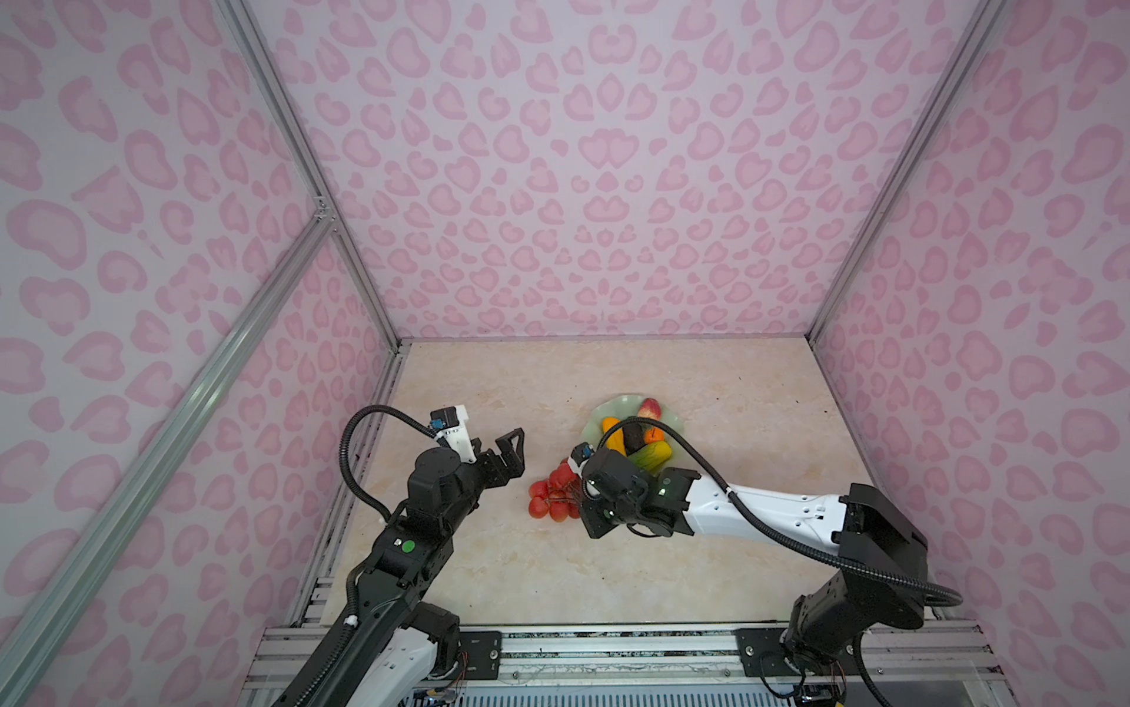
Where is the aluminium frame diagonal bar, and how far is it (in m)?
(321, 221), 0.914 m
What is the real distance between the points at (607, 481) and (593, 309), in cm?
65.5
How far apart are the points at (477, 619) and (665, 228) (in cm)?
90.2
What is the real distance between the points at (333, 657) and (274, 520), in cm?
48.4
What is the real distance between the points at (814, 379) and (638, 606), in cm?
74.1
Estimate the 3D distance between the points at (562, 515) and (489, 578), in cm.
18.6
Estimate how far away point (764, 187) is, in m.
0.952
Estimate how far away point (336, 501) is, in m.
0.988
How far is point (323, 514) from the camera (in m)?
0.961
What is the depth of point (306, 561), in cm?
89.5
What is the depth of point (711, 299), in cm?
117.4
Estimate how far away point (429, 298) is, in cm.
116.5
